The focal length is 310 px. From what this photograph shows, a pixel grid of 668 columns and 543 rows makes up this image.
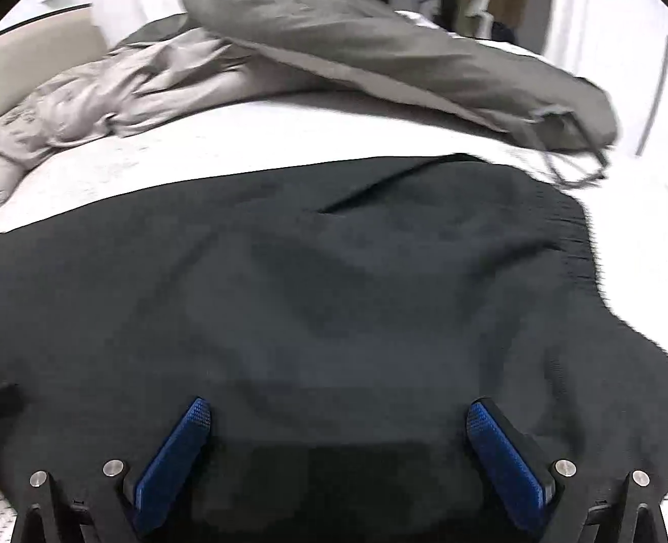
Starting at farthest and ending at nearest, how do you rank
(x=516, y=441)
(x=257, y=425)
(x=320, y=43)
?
1. (x=320, y=43)
2. (x=257, y=425)
3. (x=516, y=441)

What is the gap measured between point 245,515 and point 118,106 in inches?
31.12

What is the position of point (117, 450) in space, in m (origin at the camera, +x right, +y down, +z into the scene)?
(-0.098, 0.076, 0.097)

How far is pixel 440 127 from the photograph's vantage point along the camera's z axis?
1.136 feet

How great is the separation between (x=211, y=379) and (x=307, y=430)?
4.9cm

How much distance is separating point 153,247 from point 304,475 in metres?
0.163

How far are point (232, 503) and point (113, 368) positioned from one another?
0.303 feet

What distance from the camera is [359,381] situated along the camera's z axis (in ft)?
0.398

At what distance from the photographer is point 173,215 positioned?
19.8 centimetres

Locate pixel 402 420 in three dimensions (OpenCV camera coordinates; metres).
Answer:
(0.027, 0.057, 0.110)

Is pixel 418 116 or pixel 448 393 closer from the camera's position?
pixel 448 393

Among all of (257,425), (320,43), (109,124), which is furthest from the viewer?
(109,124)

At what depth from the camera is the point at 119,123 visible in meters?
0.510

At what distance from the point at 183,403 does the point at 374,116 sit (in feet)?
1.271

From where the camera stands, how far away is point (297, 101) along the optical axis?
0.459m

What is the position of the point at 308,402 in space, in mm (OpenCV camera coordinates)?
(-10, 52, 116)

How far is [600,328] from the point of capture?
123 mm

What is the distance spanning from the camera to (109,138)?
19.68 inches

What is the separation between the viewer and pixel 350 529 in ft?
0.268

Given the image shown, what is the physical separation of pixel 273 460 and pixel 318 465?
0.68 inches

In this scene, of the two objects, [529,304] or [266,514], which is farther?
[529,304]

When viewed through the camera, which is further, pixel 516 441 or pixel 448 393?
pixel 448 393

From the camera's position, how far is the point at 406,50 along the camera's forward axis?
0.306 metres
